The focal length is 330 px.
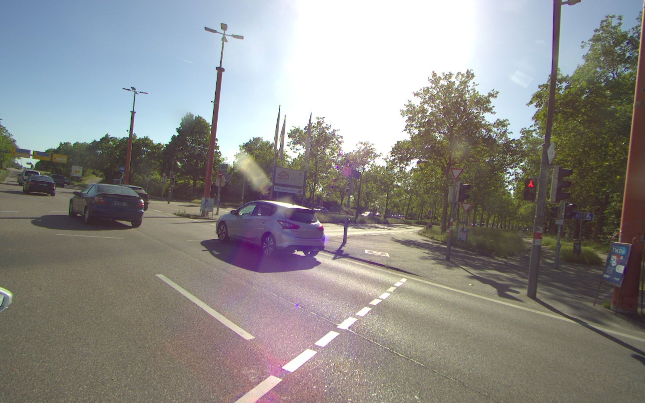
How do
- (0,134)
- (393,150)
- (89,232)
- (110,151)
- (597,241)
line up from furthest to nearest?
(110,151)
(0,134)
(597,241)
(393,150)
(89,232)

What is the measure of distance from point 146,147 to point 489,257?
67308mm

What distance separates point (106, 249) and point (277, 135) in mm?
24200

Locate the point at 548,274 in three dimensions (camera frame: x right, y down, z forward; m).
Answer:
(9.25, 2.54, 13.63)

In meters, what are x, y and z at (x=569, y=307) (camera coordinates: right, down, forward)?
(5.61, 2.11, 7.55)

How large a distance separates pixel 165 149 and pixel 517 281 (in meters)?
60.0

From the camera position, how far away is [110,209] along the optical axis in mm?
10692

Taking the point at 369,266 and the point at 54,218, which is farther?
the point at 54,218

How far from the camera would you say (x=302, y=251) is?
8695 millimetres

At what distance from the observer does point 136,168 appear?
6528 cm

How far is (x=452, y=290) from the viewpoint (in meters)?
7.87

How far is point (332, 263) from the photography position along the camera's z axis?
31.1 ft

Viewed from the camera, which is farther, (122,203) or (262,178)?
(262,178)

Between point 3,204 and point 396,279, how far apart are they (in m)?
17.6

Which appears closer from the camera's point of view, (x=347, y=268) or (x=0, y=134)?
(x=347, y=268)

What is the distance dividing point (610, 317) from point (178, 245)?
1049 cm

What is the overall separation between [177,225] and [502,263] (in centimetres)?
1547

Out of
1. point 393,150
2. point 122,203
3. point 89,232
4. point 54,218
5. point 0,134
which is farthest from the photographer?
point 0,134

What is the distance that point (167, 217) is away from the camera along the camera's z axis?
19245mm

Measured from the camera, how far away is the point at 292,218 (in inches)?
351

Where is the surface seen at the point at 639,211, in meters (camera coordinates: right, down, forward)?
(6.91, 0.02, 7.25)

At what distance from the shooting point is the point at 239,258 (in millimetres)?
8524

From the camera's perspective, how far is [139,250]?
7903 mm
